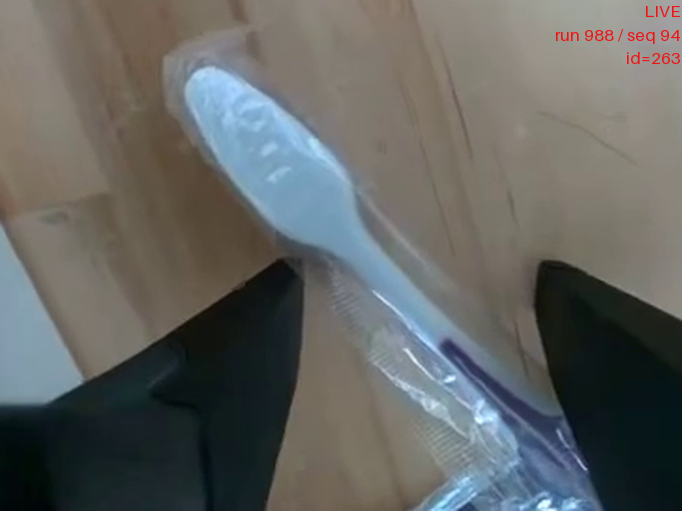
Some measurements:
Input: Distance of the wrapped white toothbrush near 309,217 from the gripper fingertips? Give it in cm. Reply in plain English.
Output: Around 2.4 cm, I'd say.
